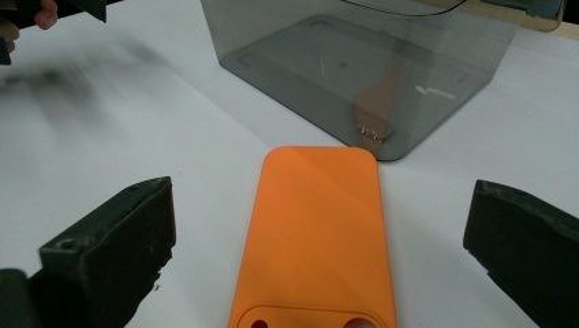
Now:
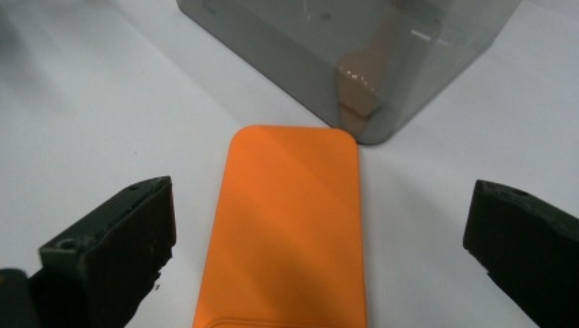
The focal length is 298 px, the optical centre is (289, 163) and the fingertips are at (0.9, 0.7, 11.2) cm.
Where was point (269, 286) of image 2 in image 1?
[301, 276]
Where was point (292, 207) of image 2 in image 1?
[321, 210]
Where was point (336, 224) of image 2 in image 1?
[361, 224]
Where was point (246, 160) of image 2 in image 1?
[278, 173]
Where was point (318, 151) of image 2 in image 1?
[342, 164]
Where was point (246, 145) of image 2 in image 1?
[277, 162]
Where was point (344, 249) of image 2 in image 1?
[370, 243]
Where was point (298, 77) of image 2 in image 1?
[321, 110]
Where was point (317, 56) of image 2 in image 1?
[337, 95]
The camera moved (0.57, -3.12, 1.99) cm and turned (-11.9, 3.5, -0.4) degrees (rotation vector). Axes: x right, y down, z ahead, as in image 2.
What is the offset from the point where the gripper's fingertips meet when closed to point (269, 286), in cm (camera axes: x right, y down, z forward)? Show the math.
In image 1: (301, 276)
Lens distortion: small
Corrected for the turn = (301, 276) rotated by (11.9, -3.5, 0.4) degrees = (282, 209)
Shift in y = 209 - 286 = -77 px
Pixels from centre = 209 - 163 = 46 px
Depth = (focal length * move down - pixels from centre * move ahead) / shift = (298 * (-3.12) - 46 * 1.99) / (-77) = (-929.76 - 91.54) / (-77) = -1021.3 / (-77) = 13.3 cm
Right of the camera = (x - centre x) * depth / focal length = (269 - 289) * 13.3 / 298 = -0.9 cm
Down from the camera = (y - centre y) * depth / focal length = (286 - 163) * 13.3 / 298 = 5.5 cm
From the fingertips = (right, down, depth) - fingertips = (-0.9, 5.5, 13.3) - (0.9, 0.7, 11.2) = (-1.8, 4.8, 2.1) cm
Between the fingers? no
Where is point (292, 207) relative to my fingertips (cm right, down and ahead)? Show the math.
In image 1: (321, 210)
Lens distortion: small
Corrected for the turn = (321, 210) rotated by (11.9, -3.5, 0.4) degrees = (302, 148)
Shift in y = 148 - 207 = -59 px
Pixels from centre = 148 - 163 = -15 px
Depth = (focal length * move down - pixels from centre * move ahead) / shift = (298 * (-3.12) - (-15) * 1.99) / (-59) = (-929.76 - (-29.85)) / (-59) = -899.91 / (-59) = 15.3 cm
Right of the camera = (x - centre x) * depth / focal length = (292 - 289) * 15.3 / 298 = 0.2 cm
Down from the camera = (y - centre y) * depth / focal length = (207 - 163) * 15.3 / 298 = 2.3 cm
From the fingertips = (right, down, depth) - fingertips = (0.2, 2.3, 15.3) - (0.9, 0.7, 11.2) = (-0.7, 1.6, 4.1) cm
Between the fingers? no
